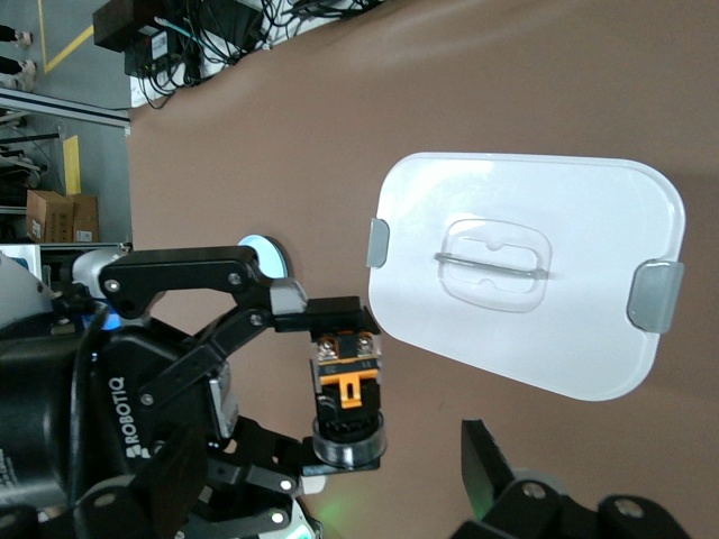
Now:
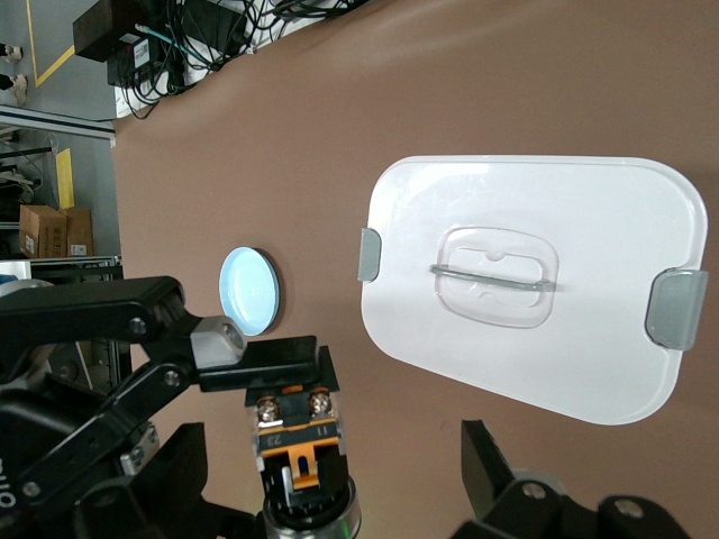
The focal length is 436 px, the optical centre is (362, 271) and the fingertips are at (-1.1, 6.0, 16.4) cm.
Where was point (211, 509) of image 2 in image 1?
[268, 434]
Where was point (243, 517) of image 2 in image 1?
[292, 441]
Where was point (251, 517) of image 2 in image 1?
[298, 442]
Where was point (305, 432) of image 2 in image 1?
[353, 365]
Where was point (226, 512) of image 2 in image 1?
[279, 437]
